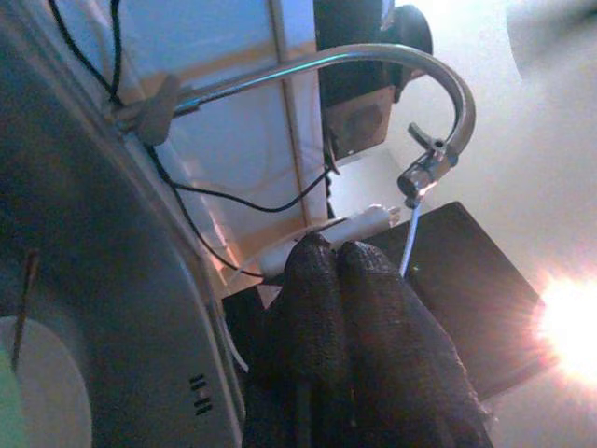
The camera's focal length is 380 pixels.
Range to the spot at [453, 205] (centimetres)? A rough figure will do. Leave out the unit. 61
Range to the spot at [201, 174] (centimetres)? A rough figure will do. Leave out the unit. 55
Compared with the spot at [248, 141], is the spot at [19, 99] closer to the camera? Write 1 for yes and 0 for no. 1
